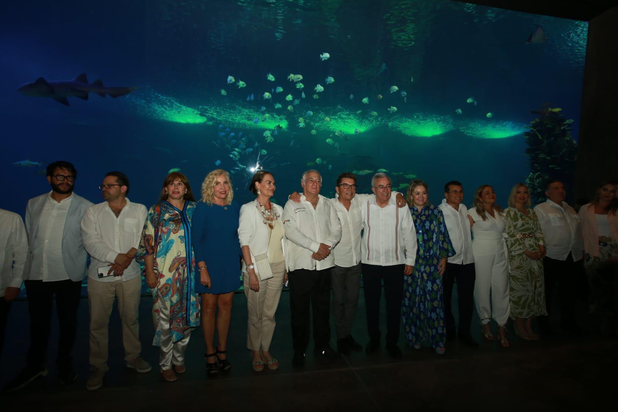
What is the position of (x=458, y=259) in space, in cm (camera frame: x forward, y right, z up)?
(313, 151, -54)

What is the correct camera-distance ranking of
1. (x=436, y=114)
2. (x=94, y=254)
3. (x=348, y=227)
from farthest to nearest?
(x=436, y=114), (x=348, y=227), (x=94, y=254)

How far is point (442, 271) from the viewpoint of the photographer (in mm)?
2992

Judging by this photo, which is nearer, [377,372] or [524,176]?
[377,372]

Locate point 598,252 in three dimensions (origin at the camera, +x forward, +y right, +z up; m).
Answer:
(3.53, 3.30, -0.52)

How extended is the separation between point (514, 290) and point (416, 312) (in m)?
1.22

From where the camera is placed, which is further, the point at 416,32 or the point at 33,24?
the point at 416,32

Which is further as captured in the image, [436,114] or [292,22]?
[436,114]

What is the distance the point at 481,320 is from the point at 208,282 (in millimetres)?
2887

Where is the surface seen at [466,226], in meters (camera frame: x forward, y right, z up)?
(3.18, 1.62, -0.21)

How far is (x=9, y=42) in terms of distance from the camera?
28.9 feet

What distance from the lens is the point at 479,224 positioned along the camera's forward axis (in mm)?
3238

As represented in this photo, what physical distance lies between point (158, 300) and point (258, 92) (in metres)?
11.7

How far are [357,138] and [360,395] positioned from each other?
38.8 ft

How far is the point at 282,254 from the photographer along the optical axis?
108 inches

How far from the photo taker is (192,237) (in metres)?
2.45

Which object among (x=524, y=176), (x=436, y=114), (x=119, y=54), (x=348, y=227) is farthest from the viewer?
(x=524, y=176)

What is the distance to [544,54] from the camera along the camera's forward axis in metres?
13.3

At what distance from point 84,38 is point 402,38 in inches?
427

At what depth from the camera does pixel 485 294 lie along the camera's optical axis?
3.26 metres

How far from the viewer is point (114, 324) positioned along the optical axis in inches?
153

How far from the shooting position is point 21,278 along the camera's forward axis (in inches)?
93.4

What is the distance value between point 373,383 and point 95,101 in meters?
12.5
